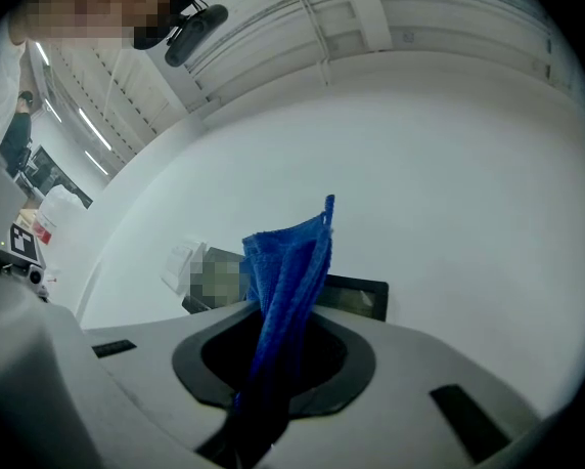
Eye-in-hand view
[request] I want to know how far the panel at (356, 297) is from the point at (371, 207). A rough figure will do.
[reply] 0.09 m
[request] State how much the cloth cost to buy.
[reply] Can't tell from the photo.
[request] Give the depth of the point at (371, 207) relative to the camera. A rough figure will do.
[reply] 0.14 m
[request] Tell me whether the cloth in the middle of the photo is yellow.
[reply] No, the cloth is blue.
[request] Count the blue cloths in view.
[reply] There is one blue cloth.
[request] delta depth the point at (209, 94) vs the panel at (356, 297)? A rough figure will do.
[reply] 1.06 m
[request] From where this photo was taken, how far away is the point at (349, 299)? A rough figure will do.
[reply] 0.10 m
